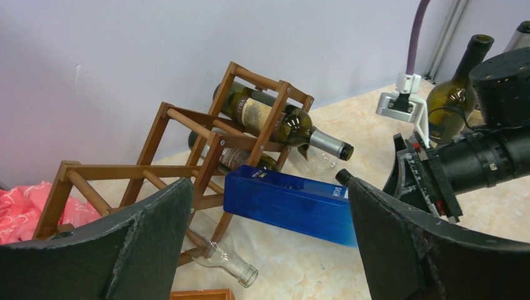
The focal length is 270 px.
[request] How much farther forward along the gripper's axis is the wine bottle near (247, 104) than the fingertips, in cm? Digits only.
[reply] 30.7
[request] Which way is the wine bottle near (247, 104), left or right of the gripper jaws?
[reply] left
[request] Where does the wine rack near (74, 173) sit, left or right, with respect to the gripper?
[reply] left
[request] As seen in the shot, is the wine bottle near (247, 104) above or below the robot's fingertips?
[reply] Above
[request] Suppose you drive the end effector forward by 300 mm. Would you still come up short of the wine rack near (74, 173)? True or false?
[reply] False
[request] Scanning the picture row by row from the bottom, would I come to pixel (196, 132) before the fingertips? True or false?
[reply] False
